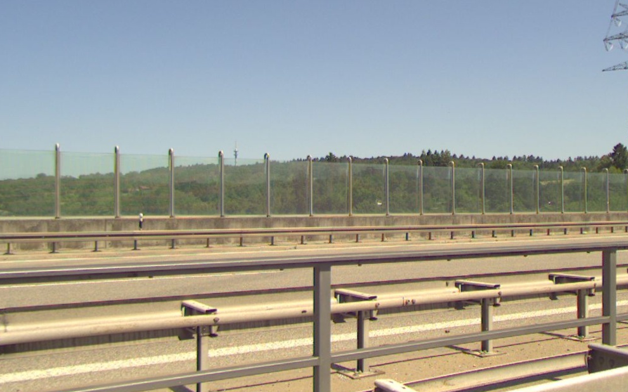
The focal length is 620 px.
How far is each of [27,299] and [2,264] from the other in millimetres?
7425

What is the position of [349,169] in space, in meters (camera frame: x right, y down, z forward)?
(1.62, -1.14, 27.87)

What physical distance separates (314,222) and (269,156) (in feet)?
10.7

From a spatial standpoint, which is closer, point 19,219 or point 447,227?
point 19,219

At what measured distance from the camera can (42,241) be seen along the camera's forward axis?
21.6 metres

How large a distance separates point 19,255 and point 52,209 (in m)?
3.07

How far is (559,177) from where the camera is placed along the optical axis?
34.6 m

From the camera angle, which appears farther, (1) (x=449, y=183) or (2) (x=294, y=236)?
(1) (x=449, y=183)

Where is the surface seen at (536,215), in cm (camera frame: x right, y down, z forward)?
(1209, 103, 3351)

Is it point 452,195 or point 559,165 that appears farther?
point 559,165

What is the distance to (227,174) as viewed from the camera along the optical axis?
25.1 metres

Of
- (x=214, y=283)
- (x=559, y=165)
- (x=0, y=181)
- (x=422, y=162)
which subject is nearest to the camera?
(x=214, y=283)

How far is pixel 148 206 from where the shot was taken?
920 inches

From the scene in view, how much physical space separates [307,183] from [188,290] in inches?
649

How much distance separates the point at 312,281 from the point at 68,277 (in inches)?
201

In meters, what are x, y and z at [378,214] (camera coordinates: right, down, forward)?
(2.96, 0.80, 28.41)

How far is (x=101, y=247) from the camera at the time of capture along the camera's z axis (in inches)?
842

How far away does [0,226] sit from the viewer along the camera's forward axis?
21.0 meters

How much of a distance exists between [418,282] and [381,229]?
22.7m

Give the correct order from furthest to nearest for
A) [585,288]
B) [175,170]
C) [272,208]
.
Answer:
[272,208]
[175,170]
[585,288]

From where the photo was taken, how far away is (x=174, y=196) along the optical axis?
23.8 m

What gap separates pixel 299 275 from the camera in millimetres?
12913

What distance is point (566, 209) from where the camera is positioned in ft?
114
